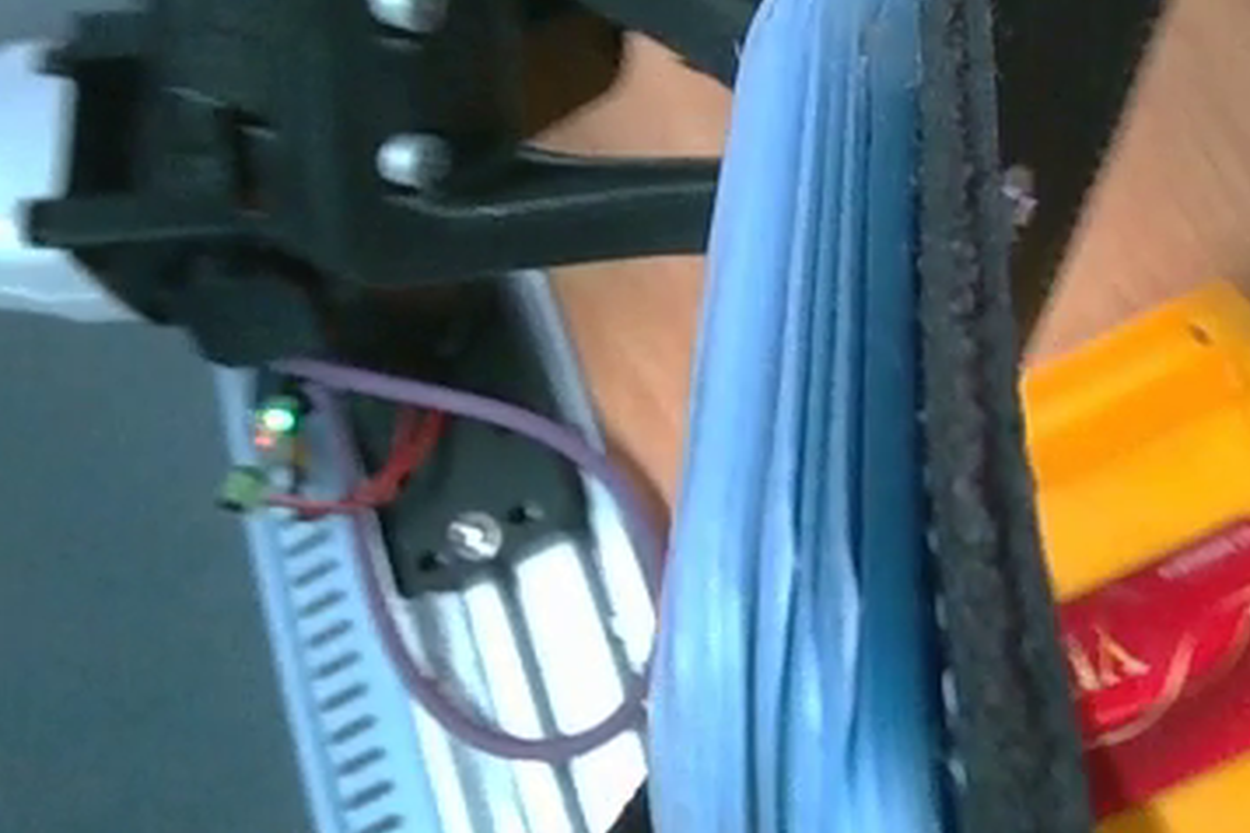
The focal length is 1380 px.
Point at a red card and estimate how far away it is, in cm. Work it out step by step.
Position in the image: (1206, 652)
Opposite edges: (1147, 569), (1231, 754)
Apparent span = √((1231 - 1147)² + (754 - 569)²) = 203 px
Physical span ≈ 5.1 cm
Depth = focal length · physical span / apparent span = 1380 · 5.1 / 203 = 34.7 cm
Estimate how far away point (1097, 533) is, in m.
0.383
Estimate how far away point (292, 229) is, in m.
0.179
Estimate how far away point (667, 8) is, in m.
0.148
